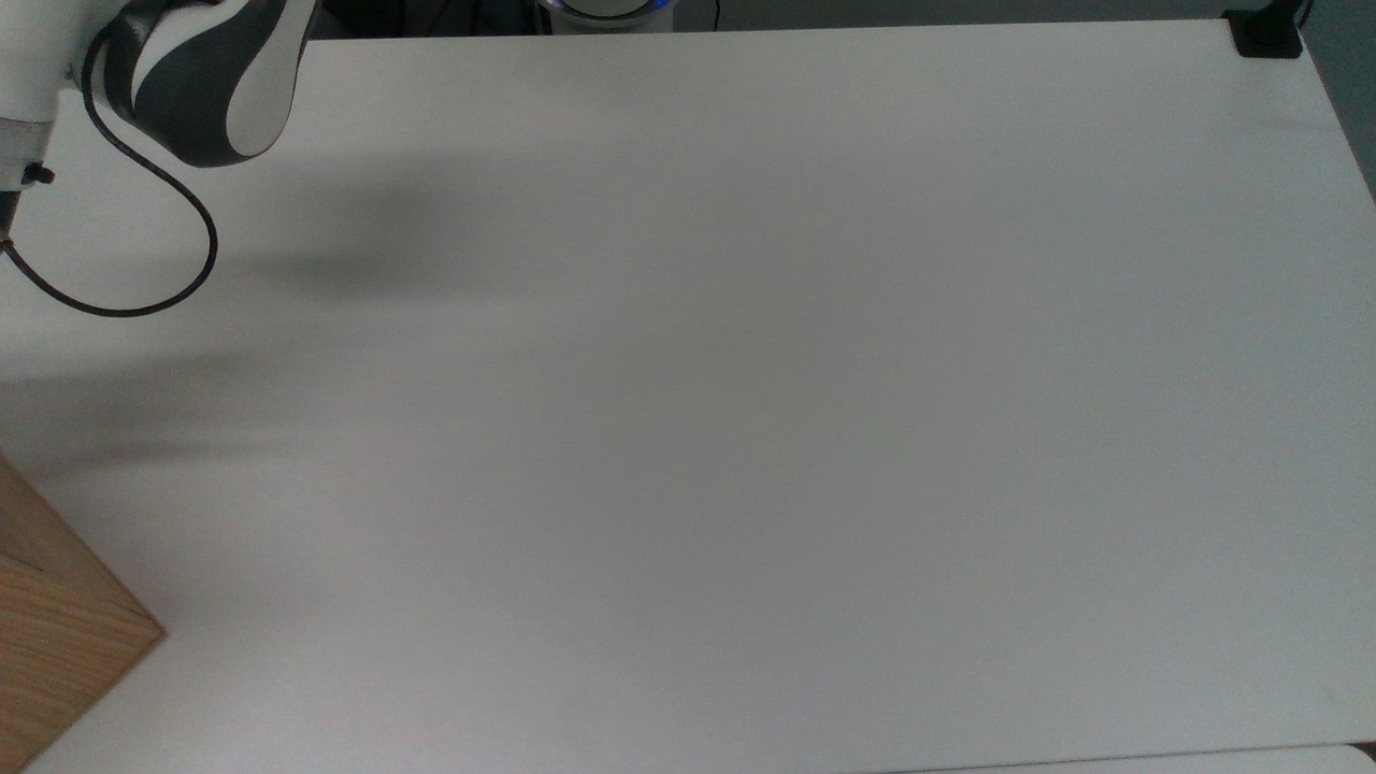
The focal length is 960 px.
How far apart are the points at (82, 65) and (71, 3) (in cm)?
6.1
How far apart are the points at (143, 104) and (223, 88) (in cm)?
5.4
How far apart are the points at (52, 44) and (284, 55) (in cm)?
12.8
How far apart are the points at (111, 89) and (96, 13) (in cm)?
4.5
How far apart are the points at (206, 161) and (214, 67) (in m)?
0.069
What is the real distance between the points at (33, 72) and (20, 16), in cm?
3.5
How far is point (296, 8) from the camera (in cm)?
62.5
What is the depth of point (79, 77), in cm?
61.3
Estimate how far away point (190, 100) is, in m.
0.591
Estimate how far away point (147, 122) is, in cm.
61.1
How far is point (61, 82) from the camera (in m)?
0.610
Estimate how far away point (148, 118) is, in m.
0.606
